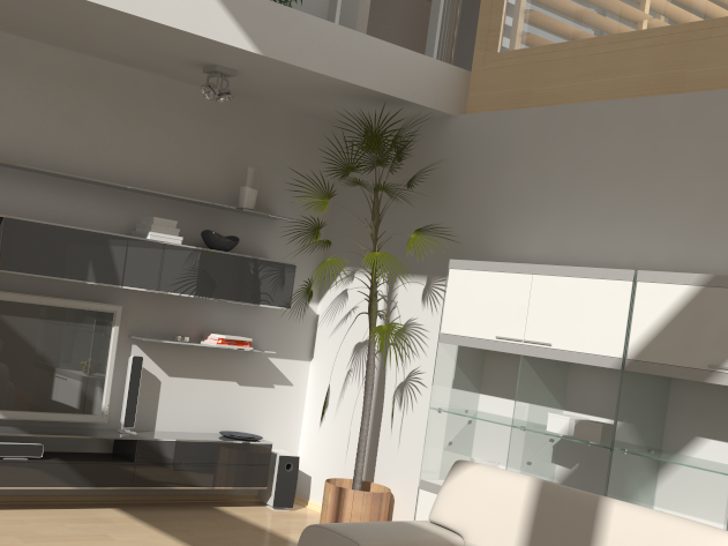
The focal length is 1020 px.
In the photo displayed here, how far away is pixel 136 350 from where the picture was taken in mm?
6373

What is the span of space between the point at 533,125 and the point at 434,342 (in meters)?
1.44

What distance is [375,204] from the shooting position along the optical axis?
20.8 feet

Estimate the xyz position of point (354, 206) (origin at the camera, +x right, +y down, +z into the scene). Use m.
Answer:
(-0.07, -0.46, 7.16)

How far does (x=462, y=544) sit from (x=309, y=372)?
3.43 meters

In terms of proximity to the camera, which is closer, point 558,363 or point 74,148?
point 558,363

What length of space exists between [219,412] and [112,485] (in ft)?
3.42

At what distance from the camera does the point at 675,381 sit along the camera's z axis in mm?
5159

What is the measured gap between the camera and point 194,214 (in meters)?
6.60

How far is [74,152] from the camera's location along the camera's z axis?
6028mm

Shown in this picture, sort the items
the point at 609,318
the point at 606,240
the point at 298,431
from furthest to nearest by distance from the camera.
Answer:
the point at 298,431, the point at 606,240, the point at 609,318

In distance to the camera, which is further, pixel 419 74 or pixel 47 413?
pixel 419 74

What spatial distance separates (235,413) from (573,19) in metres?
3.29

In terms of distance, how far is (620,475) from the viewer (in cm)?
494

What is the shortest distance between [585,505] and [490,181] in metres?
2.90

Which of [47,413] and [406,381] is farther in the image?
[406,381]

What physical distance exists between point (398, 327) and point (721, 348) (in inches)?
79.3

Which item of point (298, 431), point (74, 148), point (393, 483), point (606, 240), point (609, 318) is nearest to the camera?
point (609, 318)

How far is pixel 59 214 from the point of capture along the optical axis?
236 inches

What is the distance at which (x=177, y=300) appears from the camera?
6.55 m

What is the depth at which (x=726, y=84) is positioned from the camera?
17.4 feet

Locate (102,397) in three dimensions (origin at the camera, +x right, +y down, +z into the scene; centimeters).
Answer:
(-160, 76, 613)

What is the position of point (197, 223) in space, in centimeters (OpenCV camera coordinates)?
(-108, -32, 662)
